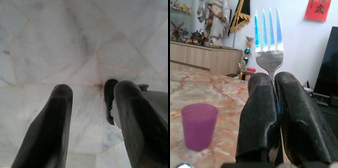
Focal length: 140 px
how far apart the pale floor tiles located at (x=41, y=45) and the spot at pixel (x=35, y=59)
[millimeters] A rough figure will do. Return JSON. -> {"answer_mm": 70}
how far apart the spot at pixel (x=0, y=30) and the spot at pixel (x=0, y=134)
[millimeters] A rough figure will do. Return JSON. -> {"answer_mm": 498}
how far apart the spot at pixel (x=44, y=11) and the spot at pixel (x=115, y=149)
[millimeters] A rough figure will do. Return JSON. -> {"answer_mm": 697}
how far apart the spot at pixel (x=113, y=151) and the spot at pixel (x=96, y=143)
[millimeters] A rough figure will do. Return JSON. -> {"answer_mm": 85}
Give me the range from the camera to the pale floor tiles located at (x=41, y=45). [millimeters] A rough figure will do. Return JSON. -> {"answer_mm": 637}
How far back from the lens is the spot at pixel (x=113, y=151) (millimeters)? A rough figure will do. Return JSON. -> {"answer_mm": 656}
